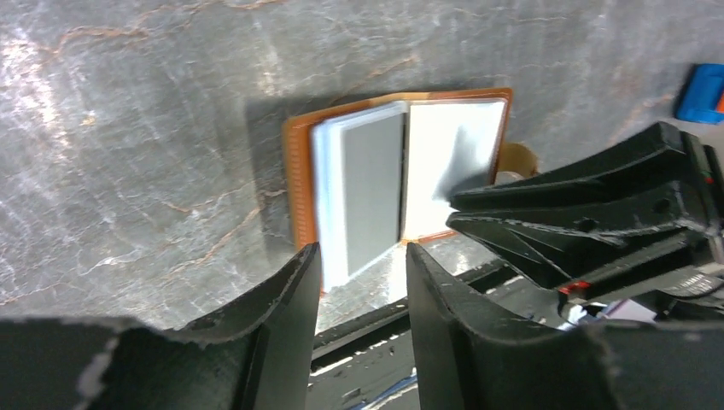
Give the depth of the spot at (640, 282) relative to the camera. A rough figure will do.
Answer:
Maybe 0.19 meters.
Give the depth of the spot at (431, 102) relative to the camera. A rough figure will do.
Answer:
Maybe 0.21 meters.
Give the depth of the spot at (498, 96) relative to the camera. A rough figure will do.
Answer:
Maybe 0.23 meters.
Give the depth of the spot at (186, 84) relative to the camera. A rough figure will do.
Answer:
Maybe 0.16 meters.
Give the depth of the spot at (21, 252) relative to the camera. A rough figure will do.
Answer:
Maybe 0.15 meters.
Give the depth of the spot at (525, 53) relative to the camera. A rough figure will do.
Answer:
Maybe 0.25 meters.
